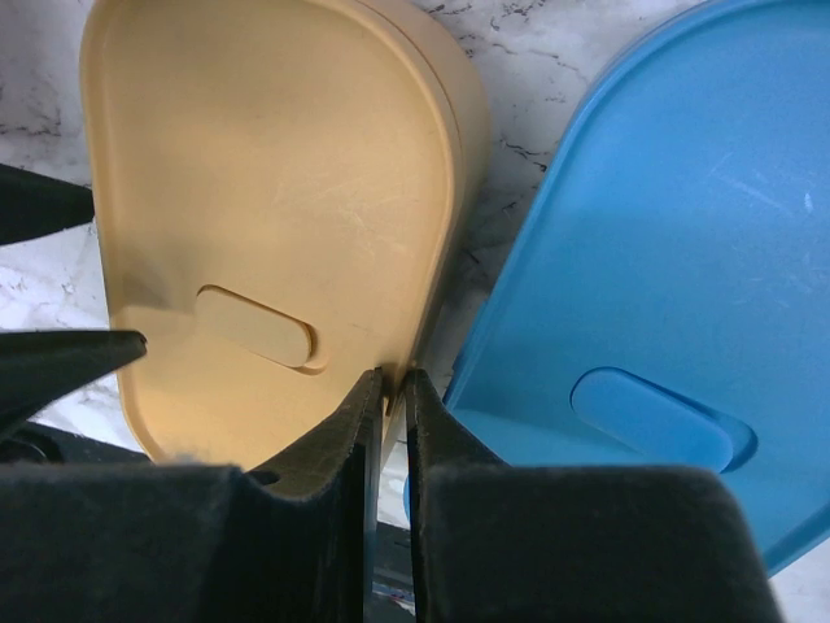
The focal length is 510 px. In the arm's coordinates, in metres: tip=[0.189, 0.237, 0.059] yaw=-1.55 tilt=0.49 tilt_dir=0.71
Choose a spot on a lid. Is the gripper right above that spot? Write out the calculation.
Lid: at (289, 165)
Where the gripper would land: (399, 381)
Error right in the picture ≈ -0.025 m
Error up in the picture ≈ 0.062 m
Picture right, in the arm's axes = (cos(yaw), sin(yaw)) = (cos(-1.55), sin(-1.55)) = (0.021, -1.000)
Picture up, in the arm's axes = (-sin(yaw), cos(yaw)) = (1.000, 0.021)
Move = error right × picture right + error up × picture up = -0.025 × (0.021, -1.000) + 0.062 × (1.000, 0.021) = (0.061, 0.026) m
New position = tip + move = (0.189, 0.237) + (0.061, 0.026) = (0.250, 0.263) m
Length of the move = √(0.061² + 0.026²) = 0.066 m
Lined up (within 0.02 m)? 0.066 ≥ 0.02, so no
